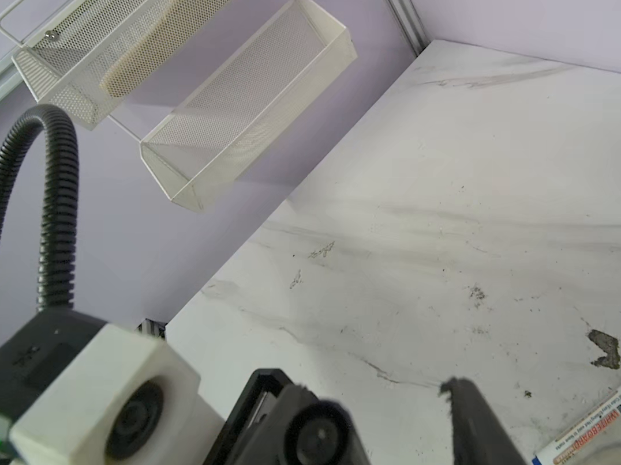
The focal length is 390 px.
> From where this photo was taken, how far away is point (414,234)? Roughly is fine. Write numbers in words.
Four hundred ninety millimetres
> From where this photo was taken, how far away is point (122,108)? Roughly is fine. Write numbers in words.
Six hundred four millimetres
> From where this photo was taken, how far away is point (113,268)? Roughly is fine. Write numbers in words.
Seven hundred twenty-four millimetres
